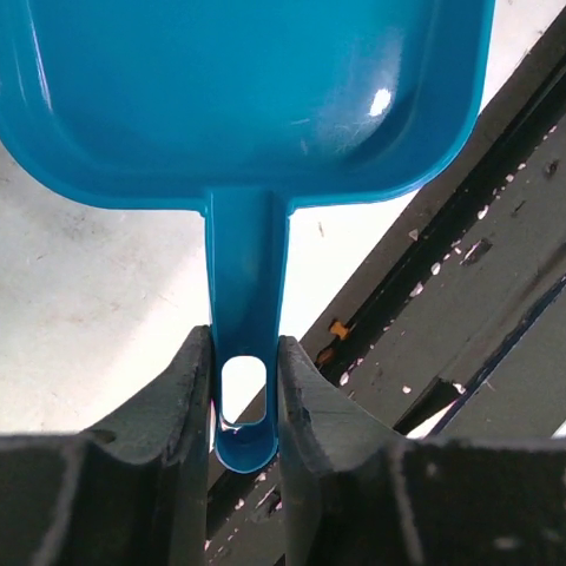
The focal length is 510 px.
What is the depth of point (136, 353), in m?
0.221
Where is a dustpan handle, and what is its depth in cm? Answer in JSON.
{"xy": [248, 212], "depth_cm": 12.7}
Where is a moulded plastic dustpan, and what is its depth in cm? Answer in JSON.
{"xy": [237, 111], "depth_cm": 13.5}
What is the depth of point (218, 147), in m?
0.136
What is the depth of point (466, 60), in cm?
12.5
